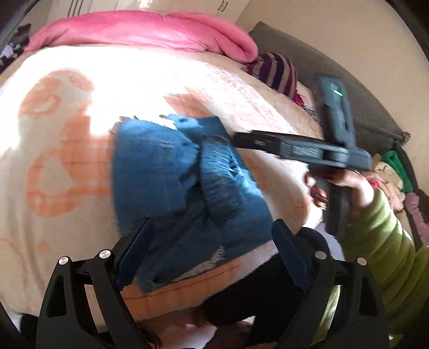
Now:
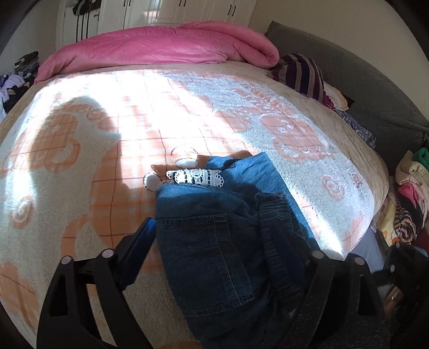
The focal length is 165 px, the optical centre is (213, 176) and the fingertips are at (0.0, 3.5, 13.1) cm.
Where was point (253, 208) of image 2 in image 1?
[197, 145]
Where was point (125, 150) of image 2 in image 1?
[98, 104]
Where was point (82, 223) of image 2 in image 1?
[51, 154]
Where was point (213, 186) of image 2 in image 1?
[166, 127]
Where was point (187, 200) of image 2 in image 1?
[142, 130]
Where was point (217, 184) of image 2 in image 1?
[171, 126]
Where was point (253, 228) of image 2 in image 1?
[193, 156]
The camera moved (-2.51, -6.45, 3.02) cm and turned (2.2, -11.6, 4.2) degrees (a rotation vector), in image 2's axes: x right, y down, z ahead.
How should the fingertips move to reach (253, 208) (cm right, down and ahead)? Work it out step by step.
Match in image 1: (197, 145)
Lens distortion: small
Without the rotation = (197, 145) rotated by (-2.2, 11.6, -4.2) degrees = (229, 152)
Shift in y = 152 − 208 = -56 px
Pixels from centre = 152 − 176 = -24 px
Depth = (focal length × move down − pixels from centre × move ahead) / shift = (165 × (-6.45) − (-24) × 3.02) / (-56) = (-1064.25 − (-72.48)) / (-56) = -991.77 / (-56) = 17.7 cm
Right of the camera ≈ 4.4 cm
Down from the camera ≈ 3.6 cm
Offset = (right, down, depth) − fingertips = (4.4, 3.6, 17.7) − (0.0, 3.5, 13.1) = (4.4, 0.1, 4.6) cm
Would closing now pinch that exact spot? no
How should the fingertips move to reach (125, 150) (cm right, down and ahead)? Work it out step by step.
Match in image 1: (98, 104)
Lens distortion: too large to triangulate
Estimated depth ≈ 23.3 cm
Right of the camera ≈ -14.0 cm
Down from the camera ≈ -4.1 cm
Offset = (right, down, depth) − fingertips = (-14.0, -4.1, 23.3) − (0.0, 3.5, 13.1) = (-14.0, -7.6, 10.2) cm
Would closing now pinch that exact spot? no
